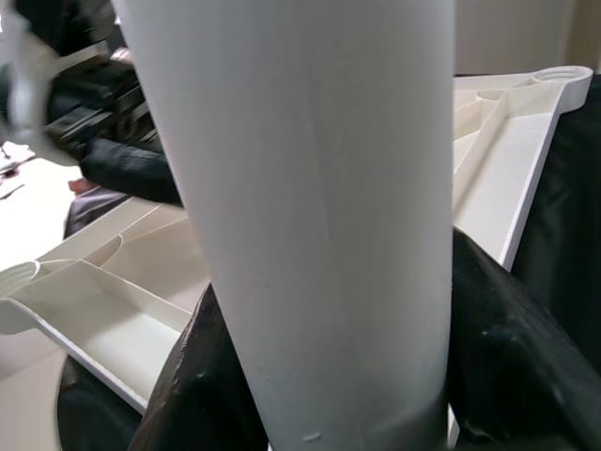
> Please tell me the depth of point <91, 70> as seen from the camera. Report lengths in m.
0.158 metres
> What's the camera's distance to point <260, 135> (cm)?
4.8 centimetres
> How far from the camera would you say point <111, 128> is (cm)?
15.5 centimetres
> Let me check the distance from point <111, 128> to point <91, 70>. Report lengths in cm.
2.6 centimetres
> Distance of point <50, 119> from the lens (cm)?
15.5 centimetres
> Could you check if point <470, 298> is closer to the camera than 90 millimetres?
yes
